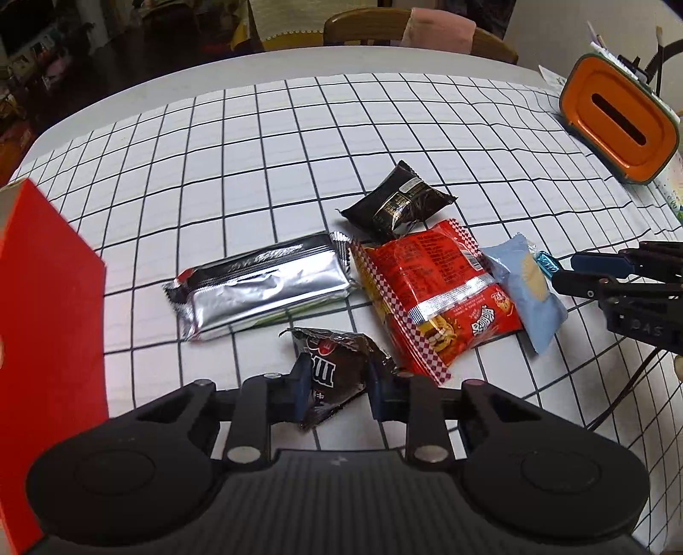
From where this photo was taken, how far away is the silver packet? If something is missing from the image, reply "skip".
193 millimeters.

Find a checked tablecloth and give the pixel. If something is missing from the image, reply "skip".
(x=255, y=149)

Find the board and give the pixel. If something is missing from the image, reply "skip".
skip

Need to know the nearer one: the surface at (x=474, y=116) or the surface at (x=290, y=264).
The surface at (x=290, y=264).

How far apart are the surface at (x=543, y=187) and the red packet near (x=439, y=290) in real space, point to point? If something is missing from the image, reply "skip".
225 millimeters.

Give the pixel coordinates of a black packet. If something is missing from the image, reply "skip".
(x=396, y=205)

